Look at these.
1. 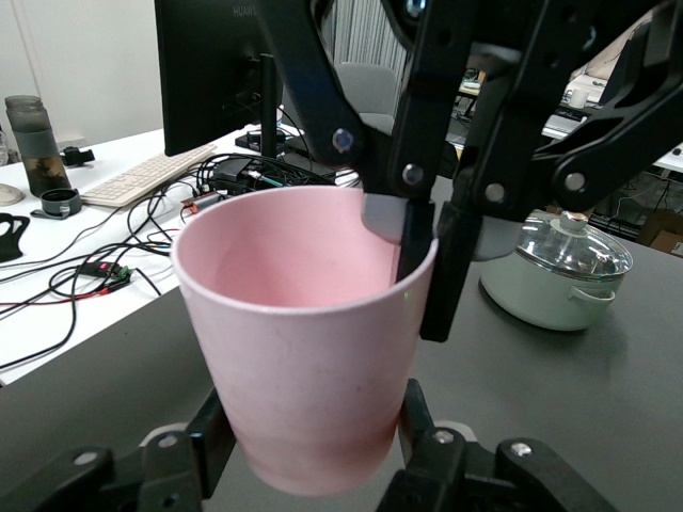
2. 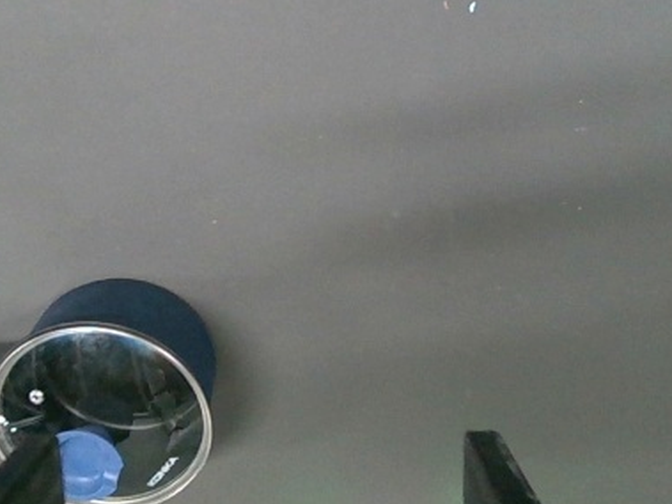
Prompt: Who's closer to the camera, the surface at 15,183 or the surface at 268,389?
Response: The surface at 15,183, it seems.

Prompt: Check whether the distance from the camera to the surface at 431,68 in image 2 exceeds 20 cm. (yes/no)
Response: Yes

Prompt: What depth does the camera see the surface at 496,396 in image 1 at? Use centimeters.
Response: 63.2 cm.

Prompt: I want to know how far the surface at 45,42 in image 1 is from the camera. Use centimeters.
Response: Its depth is about 189.1 cm.

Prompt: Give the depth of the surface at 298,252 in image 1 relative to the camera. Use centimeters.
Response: About 14.8 cm.

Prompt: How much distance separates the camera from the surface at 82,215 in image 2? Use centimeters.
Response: 54.3 cm or so.

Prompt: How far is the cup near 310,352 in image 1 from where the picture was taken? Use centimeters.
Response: Estimated at 8.8 cm.

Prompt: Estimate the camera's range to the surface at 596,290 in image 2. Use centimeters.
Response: Around 58.6 cm.

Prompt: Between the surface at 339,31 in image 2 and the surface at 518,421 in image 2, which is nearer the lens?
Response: I'd say the surface at 339,31 in image 2.

